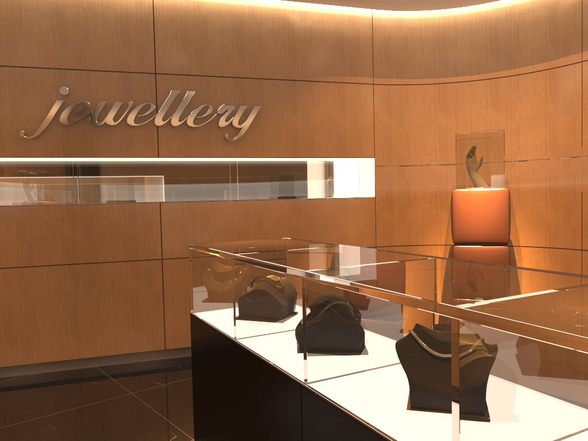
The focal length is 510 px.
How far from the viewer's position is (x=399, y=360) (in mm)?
1228

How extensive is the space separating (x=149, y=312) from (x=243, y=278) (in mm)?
2812

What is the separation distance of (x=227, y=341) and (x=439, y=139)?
3.76 m

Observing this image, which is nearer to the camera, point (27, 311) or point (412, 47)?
point (27, 311)

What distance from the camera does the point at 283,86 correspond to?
4.90 m

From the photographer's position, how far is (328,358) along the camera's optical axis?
1.52m

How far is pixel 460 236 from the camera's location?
4456 mm

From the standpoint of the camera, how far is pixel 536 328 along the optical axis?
2.93ft

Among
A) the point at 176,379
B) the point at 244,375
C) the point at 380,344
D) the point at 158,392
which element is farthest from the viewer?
the point at 176,379

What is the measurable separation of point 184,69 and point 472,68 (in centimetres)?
284

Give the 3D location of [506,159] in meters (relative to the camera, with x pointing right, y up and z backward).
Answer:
(2.10, 0.60, -5.03)

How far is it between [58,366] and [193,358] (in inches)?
92.2

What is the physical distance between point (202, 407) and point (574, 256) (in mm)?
3667

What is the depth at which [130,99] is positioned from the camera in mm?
4486

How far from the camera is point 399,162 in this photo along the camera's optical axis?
5.28 metres

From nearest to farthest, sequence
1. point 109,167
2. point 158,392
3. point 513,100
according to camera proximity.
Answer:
point 158,392, point 109,167, point 513,100

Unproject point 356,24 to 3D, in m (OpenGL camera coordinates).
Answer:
(0.63, 1.97, -5.11)

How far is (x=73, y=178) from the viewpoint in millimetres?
4377

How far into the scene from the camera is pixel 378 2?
16.0 ft

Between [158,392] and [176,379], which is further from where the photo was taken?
[176,379]

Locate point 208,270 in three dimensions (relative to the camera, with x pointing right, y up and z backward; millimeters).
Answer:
(-414, -241, -2472)

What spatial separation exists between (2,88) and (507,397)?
4.50 m

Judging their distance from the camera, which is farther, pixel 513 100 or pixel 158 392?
pixel 513 100
